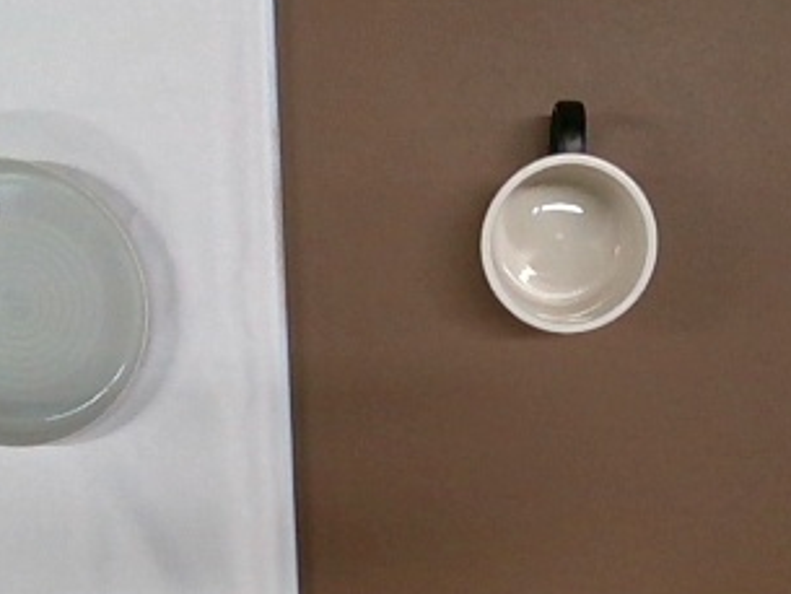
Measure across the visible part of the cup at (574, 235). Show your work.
Actual size ≈ 10.3 cm
Endpoints: (518, 318), (618, 170)
Size in pixels = √((618 − 518)² + (318 − 170)²) = 179 px
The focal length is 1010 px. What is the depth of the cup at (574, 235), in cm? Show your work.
Depth = focal length × actual size ÷ size in pixels = 1010 × 10.3 ÷ 179 = 58.1 cm
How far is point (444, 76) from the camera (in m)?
0.611
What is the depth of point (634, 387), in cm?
64.2
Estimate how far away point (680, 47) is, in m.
0.600
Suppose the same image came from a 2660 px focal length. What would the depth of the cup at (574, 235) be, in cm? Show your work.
Depth = focal length × actual size ÷ size in pixels = 2660 × 10.3 ÷ 179 = 153.1 cm
